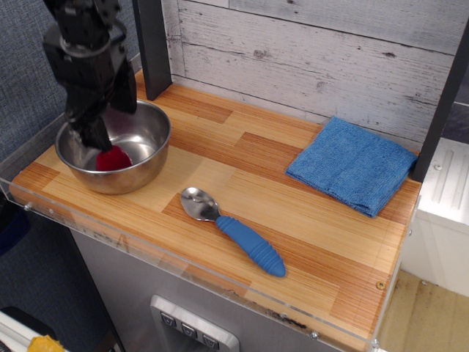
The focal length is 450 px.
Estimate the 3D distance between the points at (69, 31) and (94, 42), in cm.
2.0
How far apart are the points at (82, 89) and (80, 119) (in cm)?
2.7
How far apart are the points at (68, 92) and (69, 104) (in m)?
0.02
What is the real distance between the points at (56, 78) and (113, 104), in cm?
7.8
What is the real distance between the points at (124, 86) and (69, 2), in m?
0.11
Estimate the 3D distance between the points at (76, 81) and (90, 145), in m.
0.07
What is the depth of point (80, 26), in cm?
34.3
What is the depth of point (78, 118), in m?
0.38
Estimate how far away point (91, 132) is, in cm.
39.9
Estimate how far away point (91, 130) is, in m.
0.40
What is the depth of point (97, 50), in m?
0.36
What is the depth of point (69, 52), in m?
0.35
